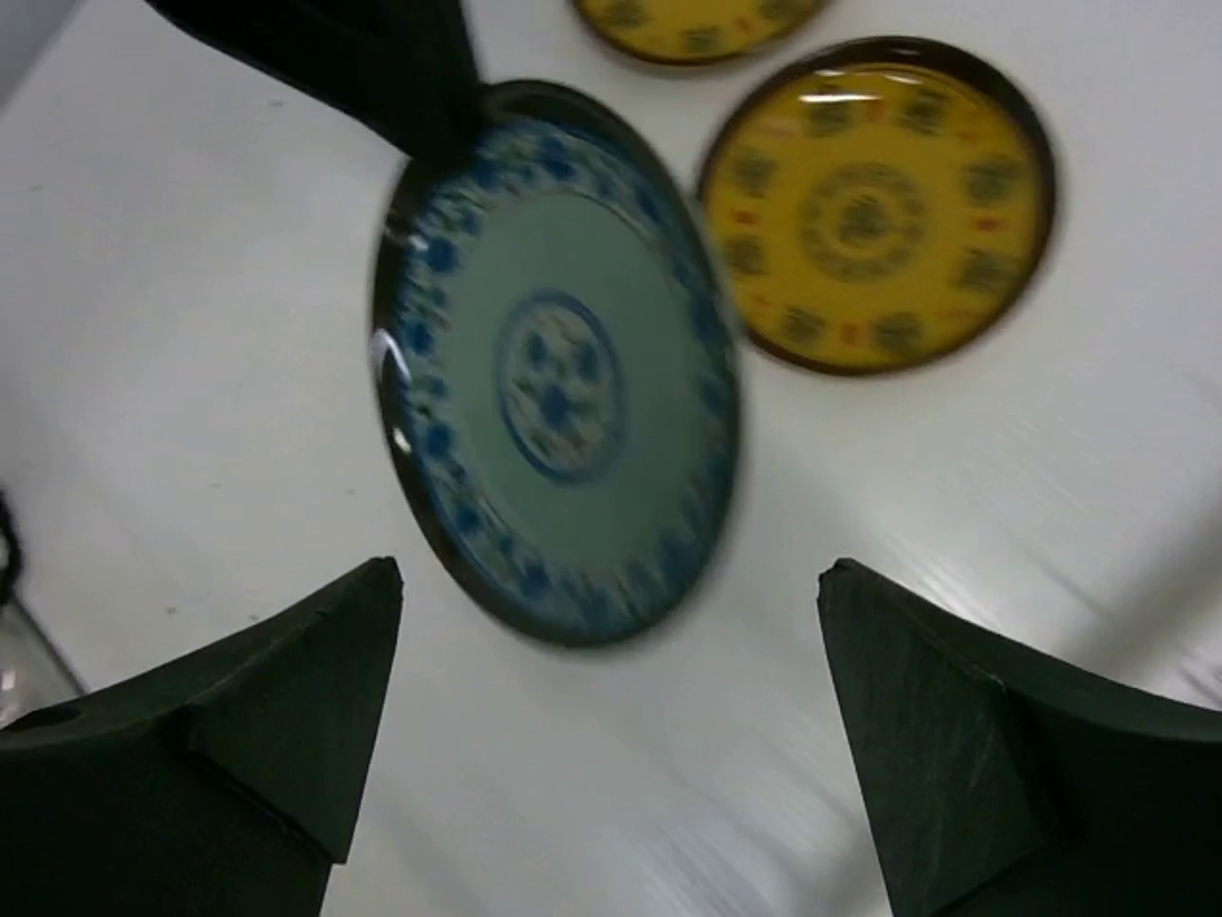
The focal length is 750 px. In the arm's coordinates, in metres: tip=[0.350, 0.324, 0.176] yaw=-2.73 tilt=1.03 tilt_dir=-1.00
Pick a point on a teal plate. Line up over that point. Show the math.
Teal plate: pixel (558, 367)
Where the gripper would land: (646, 577)
Gap right in the picture: about -0.024 m
Gap up in the picture: about 0.056 m
Picture right, in the arm's axes = (cos(yaw), sin(yaw)) = (cos(-2.73), sin(-2.73)) = (-0.916, -0.400)
Picture up, in the arm's axes = (-sin(yaw), cos(yaw)) = (0.400, -0.916)
Move = gap right * picture right + gap up * picture up = -0.024 * (-0.916, -0.400) + 0.056 * (0.400, -0.916) = (0.044, -0.042) m
Target = tip + move = (0.350, 0.324) + (0.044, -0.042) = (0.394, 0.282) m
Distance to move = sqrt(0.044^2 + (-0.042)^2) = 0.061 m
Lined up before the move (within 0.02 m)? 0.061 >= 0.02, so no
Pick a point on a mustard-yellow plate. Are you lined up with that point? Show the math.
Mustard-yellow plate: pixel (881, 182)
Where the gripper would land: (646, 577)
Gap right in the picture: about 0.075 m
Gap up in the picture: about 0.172 m
Picture right, in the arm's axes = (cos(yaw), sin(yaw)) = (cos(-2.73), sin(-2.73)) = (-0.916, -0.400)
Picture up, in the arm's axes = (-sin(yaw), cos(yaw)) = (0.400, -0.916)
Move = gap right * picture right + gap up * picture up = 0.075 * (-0.916, -0.400) + 0.172 * (0.400, -0.916) = (0.000, -0.188) m
Target = tip + move = (0.350, 0.324) + (0.000, -0.188) = (0.350, 0.136) m
Distance to move = sqrt(0.000^2 + (-0.188)^2) = 0.188 m
Lined up (within 0.02 m)? 0.188 >= 0.02, so no
